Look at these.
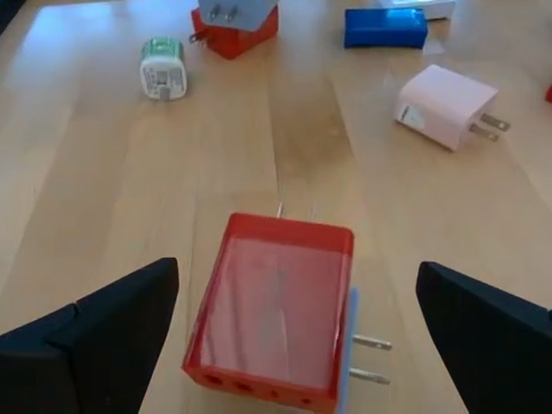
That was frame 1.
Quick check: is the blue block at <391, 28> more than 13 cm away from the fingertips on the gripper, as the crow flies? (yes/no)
Yes.

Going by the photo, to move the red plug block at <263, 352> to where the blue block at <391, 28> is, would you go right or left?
right

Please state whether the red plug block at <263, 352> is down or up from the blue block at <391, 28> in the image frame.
down

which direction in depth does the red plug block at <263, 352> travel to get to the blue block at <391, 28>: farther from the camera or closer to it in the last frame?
farther

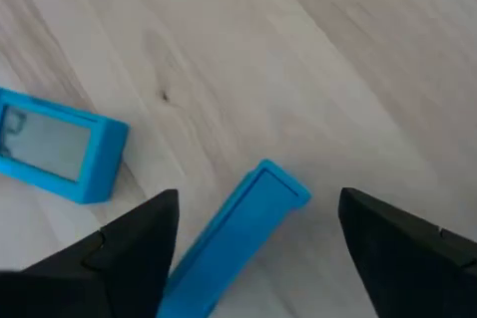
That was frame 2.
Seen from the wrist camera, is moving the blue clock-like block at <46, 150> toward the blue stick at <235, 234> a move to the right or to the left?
right

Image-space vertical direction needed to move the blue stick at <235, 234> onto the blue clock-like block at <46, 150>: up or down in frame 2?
up

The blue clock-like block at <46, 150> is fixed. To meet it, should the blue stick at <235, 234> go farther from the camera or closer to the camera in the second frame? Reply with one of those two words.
farther

